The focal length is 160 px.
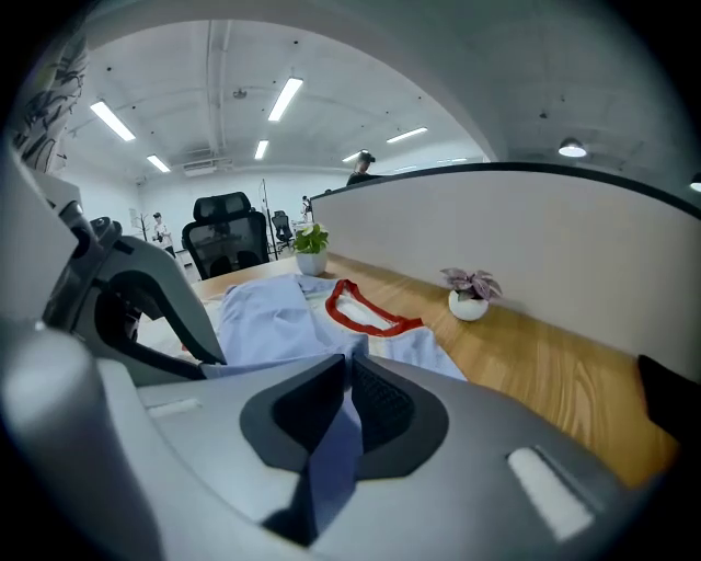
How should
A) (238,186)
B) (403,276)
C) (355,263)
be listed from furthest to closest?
(238,186), (355,263), (403,276)

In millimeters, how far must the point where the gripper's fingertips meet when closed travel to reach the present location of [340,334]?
120

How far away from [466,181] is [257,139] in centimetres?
573.2

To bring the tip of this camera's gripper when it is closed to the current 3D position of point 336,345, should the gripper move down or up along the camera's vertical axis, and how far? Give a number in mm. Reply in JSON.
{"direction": "down", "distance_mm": 37}

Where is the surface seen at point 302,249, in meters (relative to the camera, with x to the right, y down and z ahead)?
(-0.126, -0.065, 0.416)

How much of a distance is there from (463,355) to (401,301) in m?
0.149

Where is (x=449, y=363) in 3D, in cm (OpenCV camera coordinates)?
(11.2, 10.2, 16.1)

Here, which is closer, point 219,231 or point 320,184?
point 219,231

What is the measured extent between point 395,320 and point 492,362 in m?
0.144

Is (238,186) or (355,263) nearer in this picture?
(355,263)

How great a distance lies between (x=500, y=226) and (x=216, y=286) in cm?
71.6

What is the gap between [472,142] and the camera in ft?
9.376

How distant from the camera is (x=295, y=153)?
4.647 metres

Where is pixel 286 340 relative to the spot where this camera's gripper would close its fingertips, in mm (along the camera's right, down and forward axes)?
(-81, 36, 101)

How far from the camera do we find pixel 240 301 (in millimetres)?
301

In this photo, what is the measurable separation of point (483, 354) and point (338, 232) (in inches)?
21.69

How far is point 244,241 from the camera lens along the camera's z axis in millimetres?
933

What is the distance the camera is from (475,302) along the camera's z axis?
8.05 inches

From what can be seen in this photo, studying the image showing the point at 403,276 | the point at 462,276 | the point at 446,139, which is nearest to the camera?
the point at 462,276

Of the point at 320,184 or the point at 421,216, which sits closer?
the point at 421,216

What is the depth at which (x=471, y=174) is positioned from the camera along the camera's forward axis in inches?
8.83

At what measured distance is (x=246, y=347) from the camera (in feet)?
0.623

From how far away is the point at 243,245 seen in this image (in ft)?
3.046

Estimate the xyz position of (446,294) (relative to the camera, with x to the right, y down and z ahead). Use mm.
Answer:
(192, 40, 309)

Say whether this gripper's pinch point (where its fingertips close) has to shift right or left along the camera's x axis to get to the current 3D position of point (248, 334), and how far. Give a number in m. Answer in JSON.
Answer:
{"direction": "left", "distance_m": 0.149}

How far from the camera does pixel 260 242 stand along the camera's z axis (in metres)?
0.993

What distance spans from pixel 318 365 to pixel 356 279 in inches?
13.13
